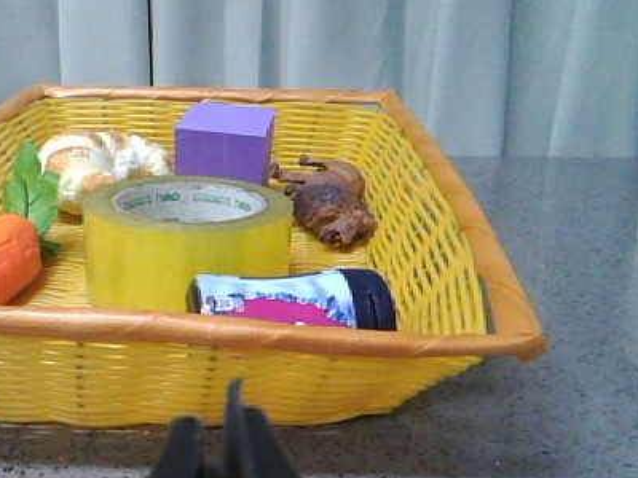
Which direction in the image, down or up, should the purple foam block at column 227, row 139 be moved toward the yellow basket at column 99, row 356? Down.
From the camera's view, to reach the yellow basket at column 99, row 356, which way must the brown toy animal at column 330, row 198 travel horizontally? Left.
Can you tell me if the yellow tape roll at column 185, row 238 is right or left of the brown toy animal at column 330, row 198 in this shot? Left.
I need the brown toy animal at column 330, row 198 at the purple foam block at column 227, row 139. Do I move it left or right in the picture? Left.
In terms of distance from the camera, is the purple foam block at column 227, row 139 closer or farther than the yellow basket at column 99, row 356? Farther.
